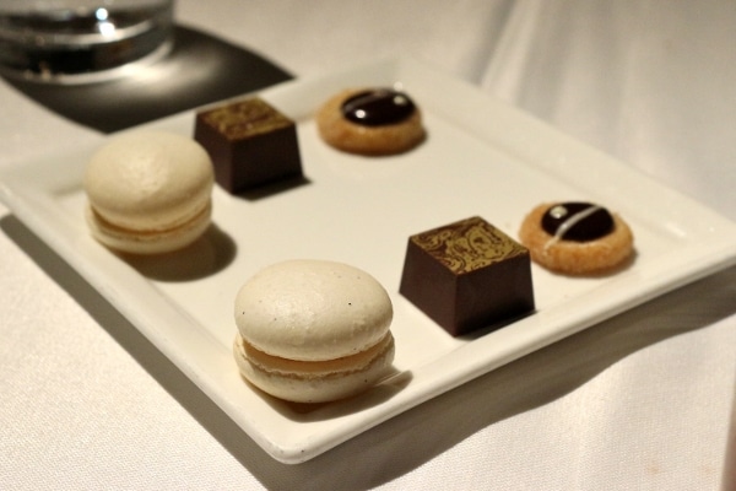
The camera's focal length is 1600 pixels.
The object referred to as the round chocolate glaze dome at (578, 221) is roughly 2.0 centimeters long.
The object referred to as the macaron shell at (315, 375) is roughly 3.6 centimeters long.
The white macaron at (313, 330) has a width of 3.8 centimeters.
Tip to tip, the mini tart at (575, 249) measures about 3.3 centimeters.
